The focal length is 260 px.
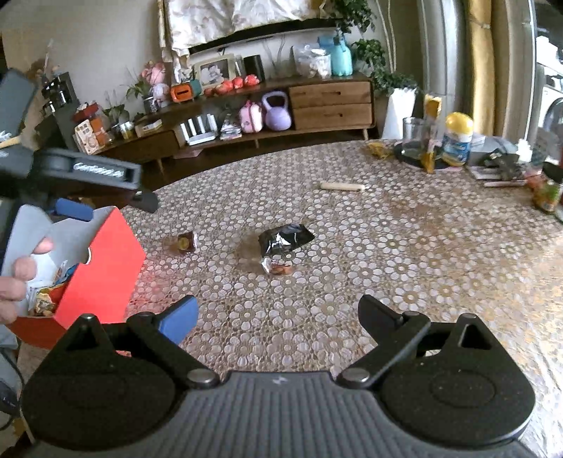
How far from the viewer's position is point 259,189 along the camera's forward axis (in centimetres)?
51.4

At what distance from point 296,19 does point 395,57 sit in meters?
0.682

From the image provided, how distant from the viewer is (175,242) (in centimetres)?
43.7

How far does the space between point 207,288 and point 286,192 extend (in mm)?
234

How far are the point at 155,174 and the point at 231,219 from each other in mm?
1818

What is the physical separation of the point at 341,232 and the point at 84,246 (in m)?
0.467

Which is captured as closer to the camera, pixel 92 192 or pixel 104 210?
pixel 92 192

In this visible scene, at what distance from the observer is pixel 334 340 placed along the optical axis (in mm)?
262

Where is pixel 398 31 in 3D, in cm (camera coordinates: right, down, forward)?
(77.7, -132.1, 119.1)

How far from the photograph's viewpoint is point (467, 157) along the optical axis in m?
0.445

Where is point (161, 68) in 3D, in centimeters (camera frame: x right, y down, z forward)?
(-90.6, -129.5, 159.4)

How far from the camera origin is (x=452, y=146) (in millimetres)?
433

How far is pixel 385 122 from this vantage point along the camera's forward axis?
1.526 meters

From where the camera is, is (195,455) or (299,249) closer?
(195,455)

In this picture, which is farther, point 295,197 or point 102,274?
point 295,197

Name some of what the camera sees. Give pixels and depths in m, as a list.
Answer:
- pale wooden stick (341, 186): 0.460 m
- yellow-lidded jar (457, 138): 0.415 m
- black foil packet (284, 237): 0.355 m
- box (102, 267): 0.306 m
- little orange-and-silver wrapped snack (278, 266): 0.338 m

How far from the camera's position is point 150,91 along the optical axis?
1681mm

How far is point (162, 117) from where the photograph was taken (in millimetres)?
1735
